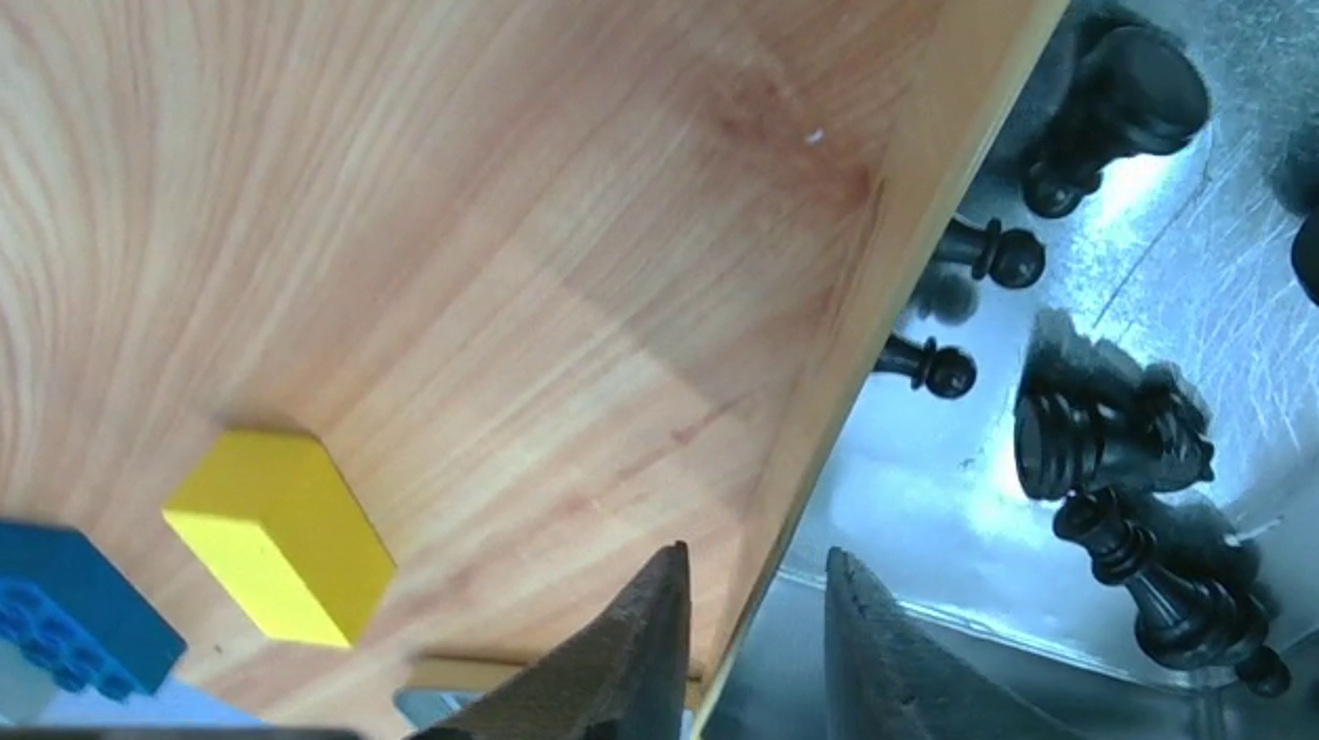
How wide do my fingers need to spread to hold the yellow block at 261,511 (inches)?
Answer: 1.4 in
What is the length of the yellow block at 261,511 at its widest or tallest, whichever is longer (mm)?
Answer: 54 mm
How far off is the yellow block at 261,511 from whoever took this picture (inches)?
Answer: 7.5 in
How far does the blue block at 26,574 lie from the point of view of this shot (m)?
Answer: 0.247 m
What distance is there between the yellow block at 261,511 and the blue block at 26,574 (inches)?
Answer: 4.5 in
